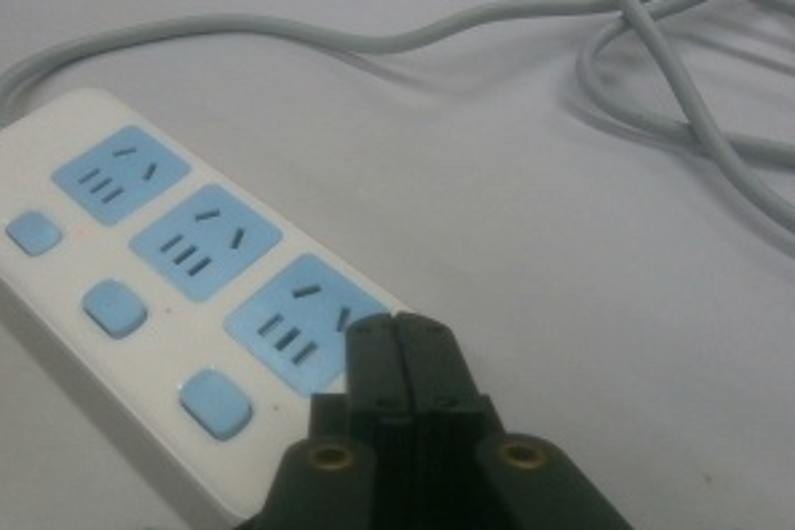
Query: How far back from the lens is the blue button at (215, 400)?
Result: About 0.144 metres from the camera.
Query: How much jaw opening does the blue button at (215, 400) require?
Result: Best guess: 0.012 metres.
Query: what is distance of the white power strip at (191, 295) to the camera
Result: It's about 0.161 metres away.
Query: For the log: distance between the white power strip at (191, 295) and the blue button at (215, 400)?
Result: Estimated: 0.033 metres.
